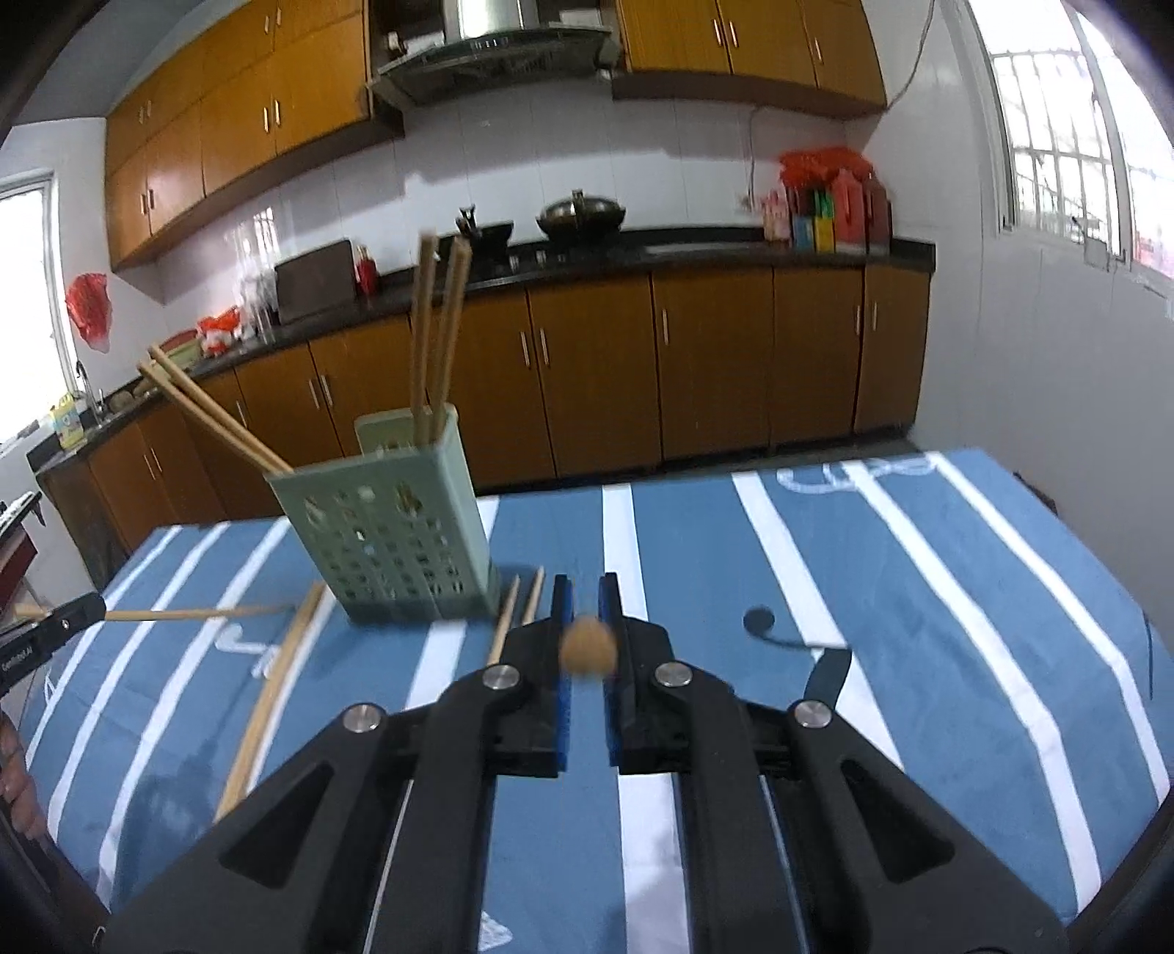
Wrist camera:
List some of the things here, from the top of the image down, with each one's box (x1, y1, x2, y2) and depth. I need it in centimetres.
red plastic bag: [779, 146, 875, 189]; 139.4 cm
red bottle: [831, 170, 867, 254]; 126.2 cm
red bottle: [864, 175, 892, 254]; 131.4 cm
red bottle: [356, 245, 380, 298]; 161.7 cm
red plastic bag: [197, 307, 241, 356]; 153.8 cm
green plastic basket: [269, 405, 500, 624]; 27.3 cm

